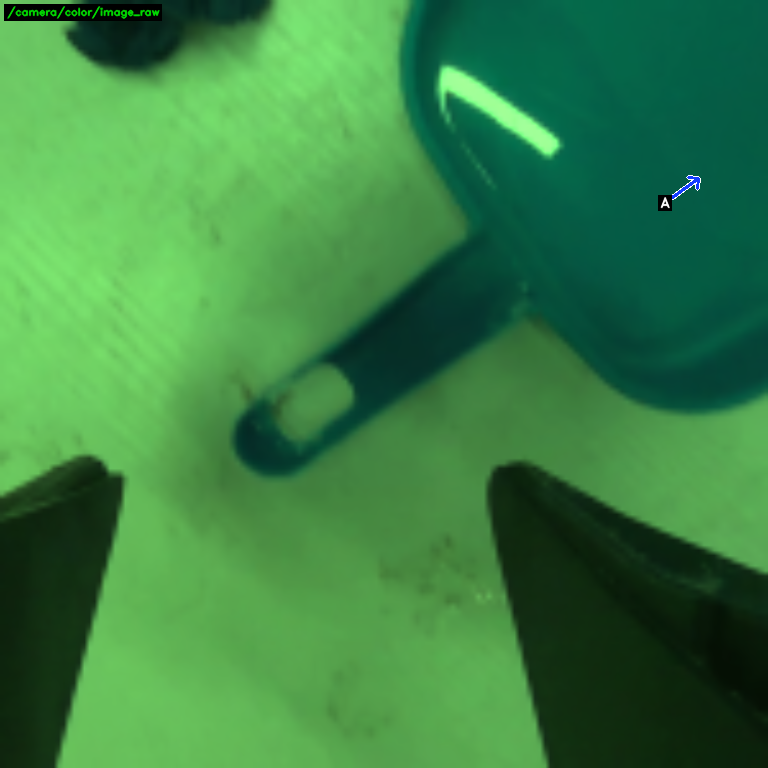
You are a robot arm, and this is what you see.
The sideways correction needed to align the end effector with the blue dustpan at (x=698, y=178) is 91 mm to the right.
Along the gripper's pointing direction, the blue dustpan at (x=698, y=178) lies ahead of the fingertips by 55 mm.
